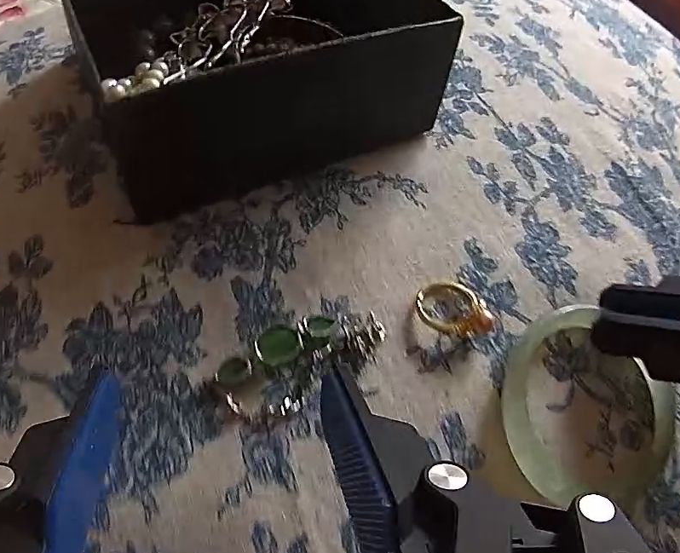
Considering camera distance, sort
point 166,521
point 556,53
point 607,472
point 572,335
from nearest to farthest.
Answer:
1. point 166,521
2. point 607,472
3. point 572,335
4. point 556,53

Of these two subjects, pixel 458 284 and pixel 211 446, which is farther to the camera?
pixel 458 284

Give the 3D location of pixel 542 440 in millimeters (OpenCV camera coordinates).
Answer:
(66, 51, 151)

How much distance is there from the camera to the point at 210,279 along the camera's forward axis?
0.17 metres

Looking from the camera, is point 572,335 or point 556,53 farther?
point 556,53

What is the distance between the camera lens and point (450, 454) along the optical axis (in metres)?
0.15

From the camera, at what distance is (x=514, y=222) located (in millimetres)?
196

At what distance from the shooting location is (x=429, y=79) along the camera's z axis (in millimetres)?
185

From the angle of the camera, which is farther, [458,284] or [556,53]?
[556,53]

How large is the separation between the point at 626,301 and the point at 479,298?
5.5 cm

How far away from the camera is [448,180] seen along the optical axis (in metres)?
0.20

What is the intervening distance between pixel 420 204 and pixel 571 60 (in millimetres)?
168

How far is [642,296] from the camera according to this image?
160 millimetres

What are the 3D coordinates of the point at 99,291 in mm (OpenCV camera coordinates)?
(-77, 6, 156)

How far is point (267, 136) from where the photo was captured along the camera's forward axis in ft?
0.55

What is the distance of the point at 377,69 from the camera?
0.17m

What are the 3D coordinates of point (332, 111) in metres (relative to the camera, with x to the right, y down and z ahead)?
(-0.001, -0.056, 0.173)

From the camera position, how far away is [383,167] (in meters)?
0.20

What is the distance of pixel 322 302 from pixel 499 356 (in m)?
0.06

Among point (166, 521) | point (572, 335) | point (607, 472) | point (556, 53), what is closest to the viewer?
point (166, 521)

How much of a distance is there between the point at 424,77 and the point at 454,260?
6.7cm

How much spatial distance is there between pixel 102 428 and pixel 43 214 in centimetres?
10.9

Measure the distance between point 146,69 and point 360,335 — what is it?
12.7 cm
